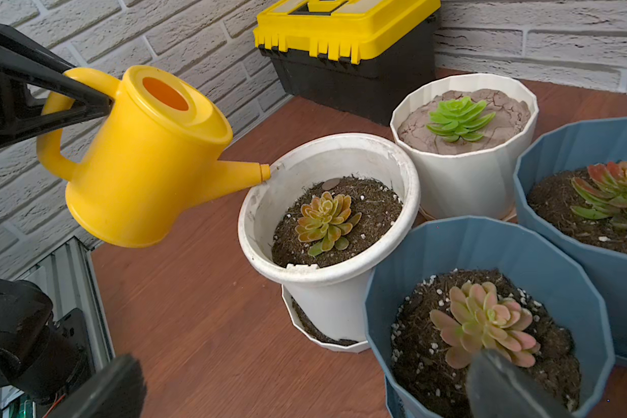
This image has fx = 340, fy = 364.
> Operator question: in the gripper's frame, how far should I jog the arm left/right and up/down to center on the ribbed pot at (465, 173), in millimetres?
Right 149 mm and down 56 mm.
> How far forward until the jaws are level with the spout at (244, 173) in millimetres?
242 mm.
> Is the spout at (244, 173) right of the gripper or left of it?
Left.
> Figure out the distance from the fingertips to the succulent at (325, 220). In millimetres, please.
233 mm.
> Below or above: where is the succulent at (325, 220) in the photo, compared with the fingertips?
Above.
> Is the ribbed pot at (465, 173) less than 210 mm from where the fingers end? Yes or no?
No.
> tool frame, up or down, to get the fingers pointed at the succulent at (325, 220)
Down.
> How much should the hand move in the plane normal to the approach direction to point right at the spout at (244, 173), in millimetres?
Left 66 mm and down 60 mm.
